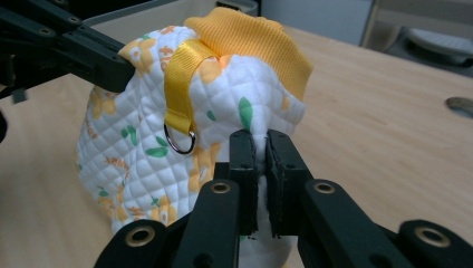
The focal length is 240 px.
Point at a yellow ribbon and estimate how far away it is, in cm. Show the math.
Position in the image: (192, 53)
Edges: (171, 126), (197, 40)
Span in the image = √((197 - 171)² + (126 - 40)²) = 90 px
Physical span ≈ 4.8 cm
Distance = focal length · physical span / span in the image = 240 · 4.8 / 90 = 12.8 cm
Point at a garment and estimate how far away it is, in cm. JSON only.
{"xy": [143, 181], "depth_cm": 16.0}
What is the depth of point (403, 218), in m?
0.219
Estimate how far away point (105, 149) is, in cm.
17.7
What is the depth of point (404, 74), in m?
0.386
